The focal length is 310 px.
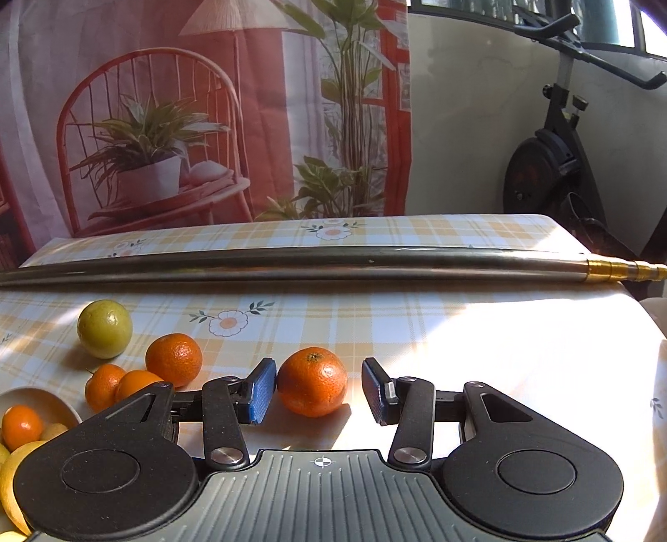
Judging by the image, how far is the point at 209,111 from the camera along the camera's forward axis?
0.541 m

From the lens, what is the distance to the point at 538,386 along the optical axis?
0.156 m

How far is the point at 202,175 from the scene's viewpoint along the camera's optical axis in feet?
1.995

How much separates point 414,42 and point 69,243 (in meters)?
1.265

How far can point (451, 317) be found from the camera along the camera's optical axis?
0.217m

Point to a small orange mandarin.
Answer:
[20, 425]

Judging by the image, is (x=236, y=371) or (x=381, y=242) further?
(x=381, y=242)

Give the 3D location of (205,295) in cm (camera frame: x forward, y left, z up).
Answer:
(26.2, 10.0, -0.3)

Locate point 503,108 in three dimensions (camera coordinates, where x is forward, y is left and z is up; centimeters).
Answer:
(95.2, -76.2, 75.6)

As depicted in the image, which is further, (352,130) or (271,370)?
(352,130)

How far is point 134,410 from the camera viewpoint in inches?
2.66

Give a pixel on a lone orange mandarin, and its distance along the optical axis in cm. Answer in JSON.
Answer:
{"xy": [313, 382], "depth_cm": 15.0}

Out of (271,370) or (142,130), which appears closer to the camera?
(271,370)

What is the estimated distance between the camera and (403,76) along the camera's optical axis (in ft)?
2.278

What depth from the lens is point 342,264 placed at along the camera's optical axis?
0.812 feet

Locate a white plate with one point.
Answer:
(49, 402)

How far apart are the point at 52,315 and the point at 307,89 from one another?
67.0 cm

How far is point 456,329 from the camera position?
0.207 metres

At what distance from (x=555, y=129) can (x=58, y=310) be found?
1254 mm

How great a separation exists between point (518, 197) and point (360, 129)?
0.678m
